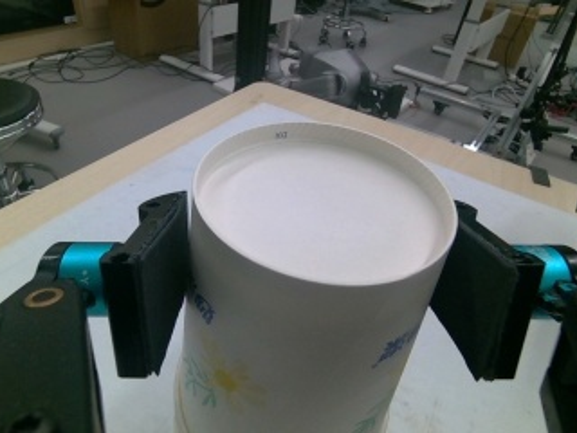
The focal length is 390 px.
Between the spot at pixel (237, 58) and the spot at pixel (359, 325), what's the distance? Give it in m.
About 1.389m.

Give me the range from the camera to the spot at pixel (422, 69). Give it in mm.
I'd say 2748mm.

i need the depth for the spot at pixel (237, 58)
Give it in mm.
Looks like 1333mm.

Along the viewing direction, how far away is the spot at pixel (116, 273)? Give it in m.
The depth is 0.072m.

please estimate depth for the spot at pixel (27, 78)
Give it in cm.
It's about 198.3cm away.

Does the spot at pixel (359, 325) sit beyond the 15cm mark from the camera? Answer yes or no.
no

